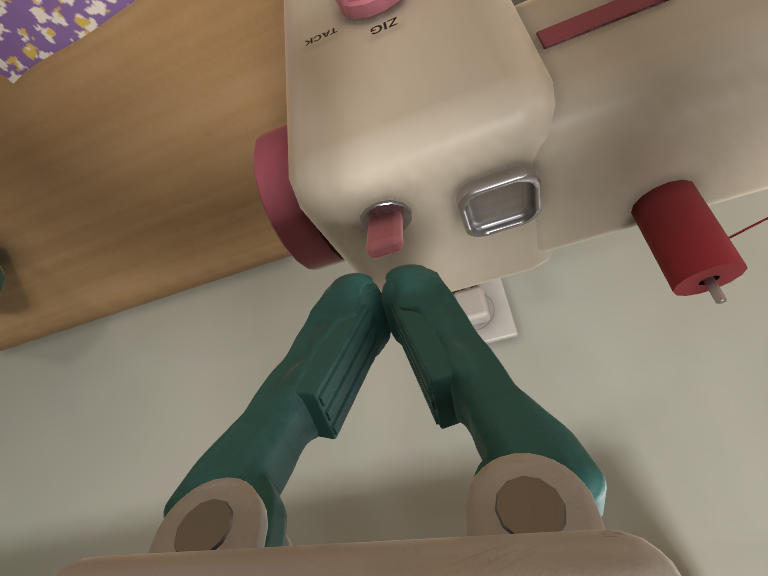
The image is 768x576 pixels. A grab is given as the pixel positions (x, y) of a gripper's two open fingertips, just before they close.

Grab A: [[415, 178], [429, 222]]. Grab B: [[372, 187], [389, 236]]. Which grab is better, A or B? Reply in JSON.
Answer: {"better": "B", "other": "slips"}

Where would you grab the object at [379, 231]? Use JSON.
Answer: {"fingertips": [[365, 162], [404, 249]]}

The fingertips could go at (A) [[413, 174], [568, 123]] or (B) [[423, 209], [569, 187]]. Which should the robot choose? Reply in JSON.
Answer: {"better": "B", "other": "misses"}

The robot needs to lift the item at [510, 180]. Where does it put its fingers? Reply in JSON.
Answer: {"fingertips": [[432, 219], [567, 175]]}

